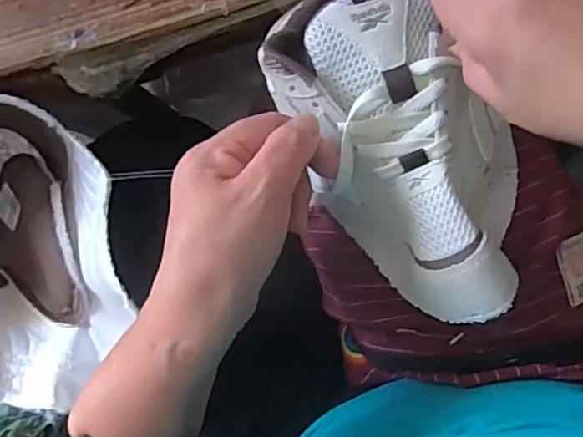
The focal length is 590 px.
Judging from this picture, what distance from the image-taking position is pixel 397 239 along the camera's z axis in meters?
0.334

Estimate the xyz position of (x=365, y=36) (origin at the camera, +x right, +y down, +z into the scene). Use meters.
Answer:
(0.042, -0.101, 0.315)

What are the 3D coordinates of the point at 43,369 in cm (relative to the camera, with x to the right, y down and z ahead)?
(-15.1, 9.2, 40.8)

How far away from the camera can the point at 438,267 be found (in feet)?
1.026

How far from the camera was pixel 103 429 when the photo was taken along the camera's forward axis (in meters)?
0.280

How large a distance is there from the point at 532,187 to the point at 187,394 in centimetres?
21.7

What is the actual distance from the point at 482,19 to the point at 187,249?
0.166 meters

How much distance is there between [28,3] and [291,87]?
0.173m

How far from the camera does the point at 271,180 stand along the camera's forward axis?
0.282m

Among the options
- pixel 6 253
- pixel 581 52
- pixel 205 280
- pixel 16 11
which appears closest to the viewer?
pixel 581 52

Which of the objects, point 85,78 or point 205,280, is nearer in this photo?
point 205,280

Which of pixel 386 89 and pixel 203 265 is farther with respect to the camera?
pixel 386 89

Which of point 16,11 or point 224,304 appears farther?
point 16,11

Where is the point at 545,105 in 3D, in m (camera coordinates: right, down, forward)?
(0.105, -0.047, 0.226)

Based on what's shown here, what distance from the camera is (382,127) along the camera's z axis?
32.1cm

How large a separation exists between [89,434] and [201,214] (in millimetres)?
105

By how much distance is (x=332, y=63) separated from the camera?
32.4 cm

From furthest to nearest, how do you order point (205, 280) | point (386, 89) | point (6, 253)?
point (6, 253)
point (386, 89)
point (205, 280)

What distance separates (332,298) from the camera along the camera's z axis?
15.63 inches

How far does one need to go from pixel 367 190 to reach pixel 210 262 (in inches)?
4.29

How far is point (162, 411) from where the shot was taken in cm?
28.1

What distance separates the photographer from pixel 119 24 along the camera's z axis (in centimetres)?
36.5

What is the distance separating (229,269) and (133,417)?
0.243 feet
